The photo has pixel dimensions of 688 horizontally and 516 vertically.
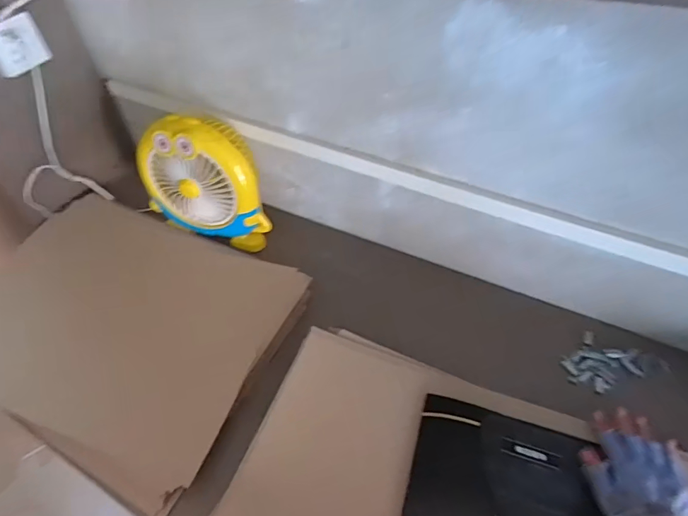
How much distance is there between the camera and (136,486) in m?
0.585

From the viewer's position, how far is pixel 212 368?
651mm

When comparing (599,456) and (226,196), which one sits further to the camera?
(226,196)

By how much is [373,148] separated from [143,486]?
61.6 cm

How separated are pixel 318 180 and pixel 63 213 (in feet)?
1.840

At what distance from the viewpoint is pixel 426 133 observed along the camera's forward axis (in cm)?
68.8

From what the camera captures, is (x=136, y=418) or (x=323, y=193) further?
(x=323, y=193)

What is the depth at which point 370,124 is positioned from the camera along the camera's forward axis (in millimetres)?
715

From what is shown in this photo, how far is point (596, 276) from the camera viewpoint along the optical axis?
736 millimetres

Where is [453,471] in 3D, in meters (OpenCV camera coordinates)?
(0.144, 0.284, 0.595)

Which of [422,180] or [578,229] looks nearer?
[578,229]

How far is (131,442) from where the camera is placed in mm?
605

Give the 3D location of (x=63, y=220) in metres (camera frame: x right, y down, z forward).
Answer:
(-0.601, -0.081, 0.904)

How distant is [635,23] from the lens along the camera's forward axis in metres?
0.463

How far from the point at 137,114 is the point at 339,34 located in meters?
0.588

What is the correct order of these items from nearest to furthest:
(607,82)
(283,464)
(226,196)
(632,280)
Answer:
(607,82) < (283,464) < (632,280) < (226,196)

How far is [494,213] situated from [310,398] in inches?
16.06

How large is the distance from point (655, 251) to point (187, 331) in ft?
2.178

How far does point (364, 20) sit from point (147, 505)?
717mm

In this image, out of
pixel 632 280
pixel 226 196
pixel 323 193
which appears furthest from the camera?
pixel 323 193

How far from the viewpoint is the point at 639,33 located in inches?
18.27

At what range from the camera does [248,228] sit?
0.845 m

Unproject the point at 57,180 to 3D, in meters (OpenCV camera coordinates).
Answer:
(-0.595, -0.160, 0.874)
